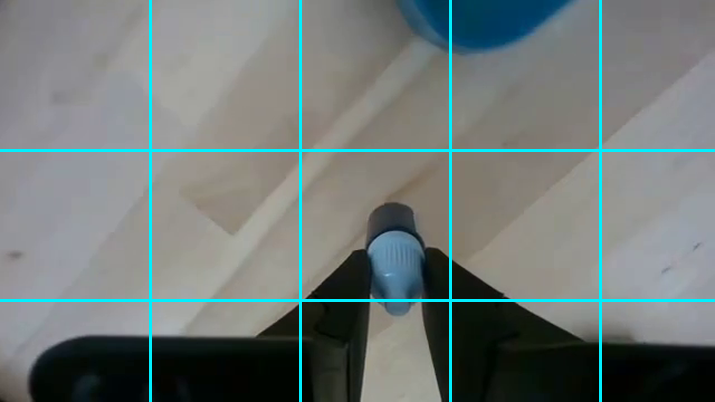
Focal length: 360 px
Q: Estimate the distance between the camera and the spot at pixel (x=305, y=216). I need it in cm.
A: About 18.1 centimetres
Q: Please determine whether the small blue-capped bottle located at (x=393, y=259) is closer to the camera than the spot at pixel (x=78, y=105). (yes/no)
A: Yes
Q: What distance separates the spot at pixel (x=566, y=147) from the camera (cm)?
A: About 16.8 centimetres
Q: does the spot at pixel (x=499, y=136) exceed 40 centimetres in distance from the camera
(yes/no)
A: No
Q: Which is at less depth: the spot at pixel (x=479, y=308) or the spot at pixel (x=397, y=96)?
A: The spot at pixel (x=479, y=308)
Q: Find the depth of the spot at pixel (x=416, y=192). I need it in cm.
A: About 17.6 centimetres
